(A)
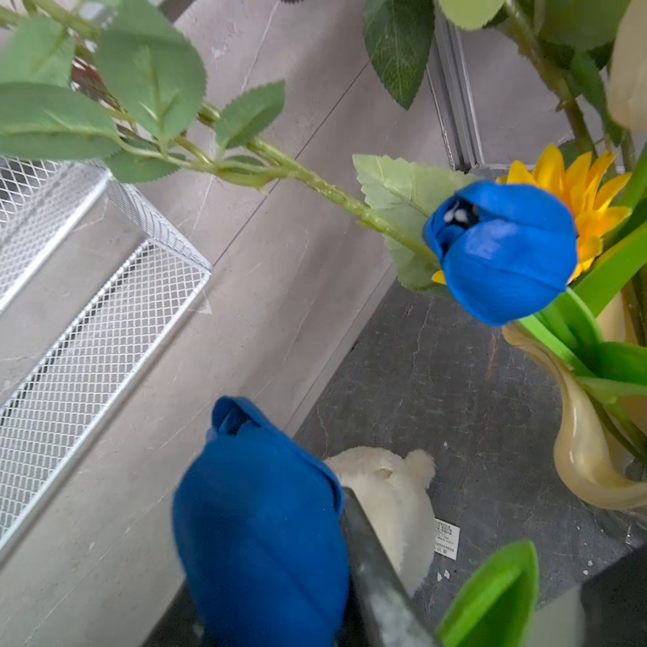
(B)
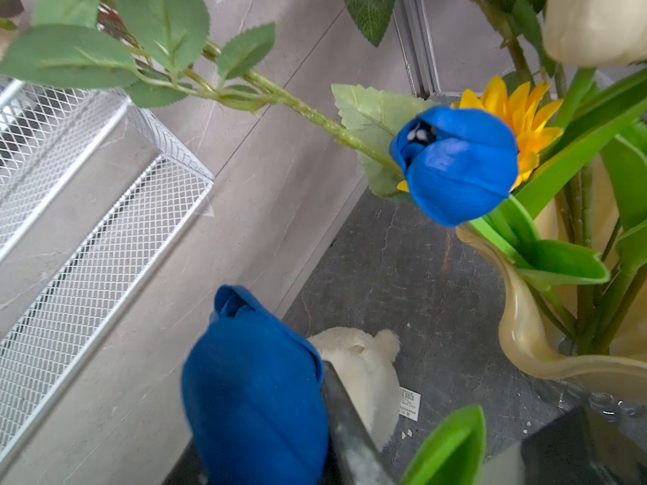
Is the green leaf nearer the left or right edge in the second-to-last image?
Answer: left
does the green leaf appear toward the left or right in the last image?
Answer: left
